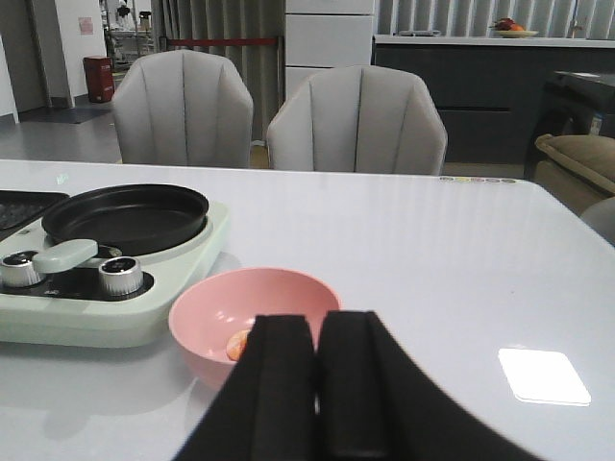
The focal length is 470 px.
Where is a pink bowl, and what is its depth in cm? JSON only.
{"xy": [221, 306], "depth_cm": 40.8}
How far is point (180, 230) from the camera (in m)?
0.461
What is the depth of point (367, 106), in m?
1.331
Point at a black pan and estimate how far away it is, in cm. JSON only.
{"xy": [137, 220], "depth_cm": 53.7}
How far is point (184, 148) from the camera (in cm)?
180.2
